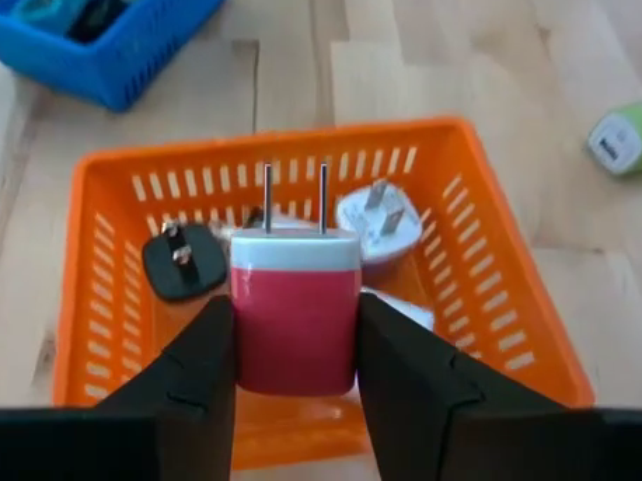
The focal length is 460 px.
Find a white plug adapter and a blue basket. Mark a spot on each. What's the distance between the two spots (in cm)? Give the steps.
White plug adapter: pixel (376, 213), depth ~ 17.0 cm
Blue basket: pixel (103, 72), depth ~ 21.6 cm
Gap across the image ~ 13.8 cm
Depth gap = 21.6 - 17.0 = 4.6 cm
Distance = sqrt(gap across the image**2 + depth gap**2) = sqrt(13.8**2 + 4.6**2) = 14.5 cm
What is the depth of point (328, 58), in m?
0.273
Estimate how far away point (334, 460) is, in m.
0.168
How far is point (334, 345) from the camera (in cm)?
9.2
